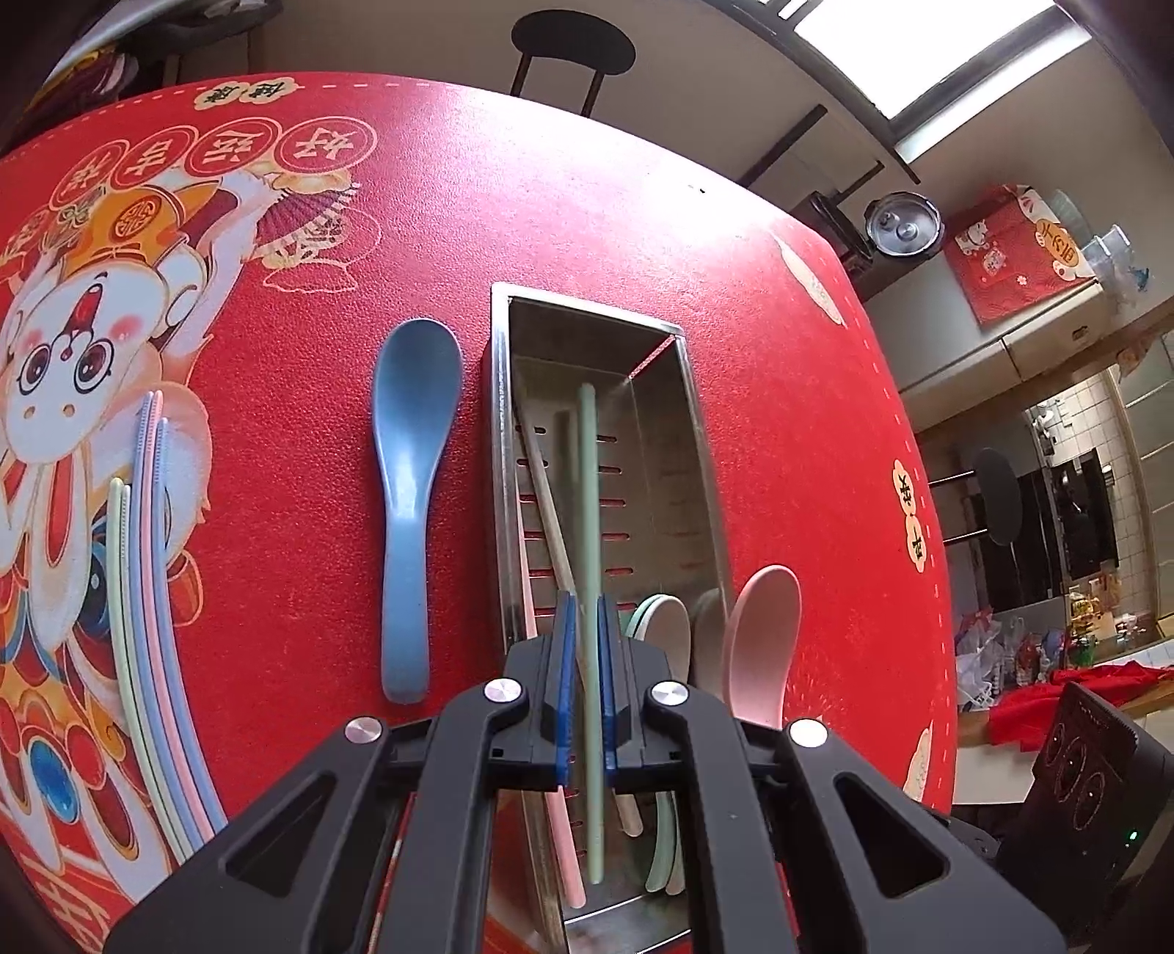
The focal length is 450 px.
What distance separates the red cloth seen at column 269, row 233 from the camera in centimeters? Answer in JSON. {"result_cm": 17}
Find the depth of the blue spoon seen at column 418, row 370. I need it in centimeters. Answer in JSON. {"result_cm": 17}
